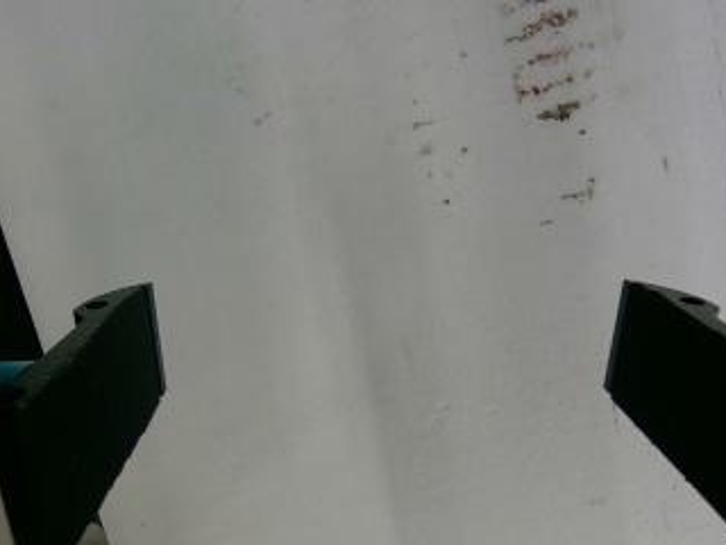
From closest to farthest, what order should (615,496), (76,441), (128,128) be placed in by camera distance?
1. (76,441)
2. (128,128)
3. (615,496)

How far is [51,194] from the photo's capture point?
200mm

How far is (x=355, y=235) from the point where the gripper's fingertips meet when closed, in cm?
9.5

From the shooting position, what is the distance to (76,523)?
2.58 inches

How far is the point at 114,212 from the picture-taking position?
202 millimetres

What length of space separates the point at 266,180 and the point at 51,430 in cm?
15.3

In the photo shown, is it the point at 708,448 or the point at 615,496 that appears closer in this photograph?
the point at 708,448

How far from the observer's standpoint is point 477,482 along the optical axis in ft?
0.724

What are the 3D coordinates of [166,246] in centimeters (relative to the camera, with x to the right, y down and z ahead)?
(-8.3, -1.1, 20.4)

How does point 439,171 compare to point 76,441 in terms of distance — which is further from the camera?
point 439,171

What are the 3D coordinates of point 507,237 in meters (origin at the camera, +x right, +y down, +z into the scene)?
(0.059, -0.014, 0.207)

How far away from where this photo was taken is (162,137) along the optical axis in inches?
7.81

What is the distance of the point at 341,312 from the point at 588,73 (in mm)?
137

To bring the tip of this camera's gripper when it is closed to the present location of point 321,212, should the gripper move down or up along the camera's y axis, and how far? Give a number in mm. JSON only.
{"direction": "up", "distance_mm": 31}

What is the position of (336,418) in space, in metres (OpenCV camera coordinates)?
(-0.012, 0.064, 0.216)

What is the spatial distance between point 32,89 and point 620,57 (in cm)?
23.7

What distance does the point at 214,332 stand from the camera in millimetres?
210

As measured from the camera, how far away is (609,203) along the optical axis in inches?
8.10

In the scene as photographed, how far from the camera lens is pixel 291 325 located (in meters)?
0.210

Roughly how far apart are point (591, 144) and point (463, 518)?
169 millimetres

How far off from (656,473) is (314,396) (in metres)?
0.153

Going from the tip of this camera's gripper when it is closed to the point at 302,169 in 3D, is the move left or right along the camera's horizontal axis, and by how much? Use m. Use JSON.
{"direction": "left", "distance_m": 0.026}

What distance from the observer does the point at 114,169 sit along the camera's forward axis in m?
0.200

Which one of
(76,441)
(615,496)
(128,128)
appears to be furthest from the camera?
(615,496)

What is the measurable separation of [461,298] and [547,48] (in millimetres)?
104

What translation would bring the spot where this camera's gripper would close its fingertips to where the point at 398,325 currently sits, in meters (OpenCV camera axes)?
(0.013, 0.016, 0.098)

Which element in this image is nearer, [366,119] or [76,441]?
[76,441]
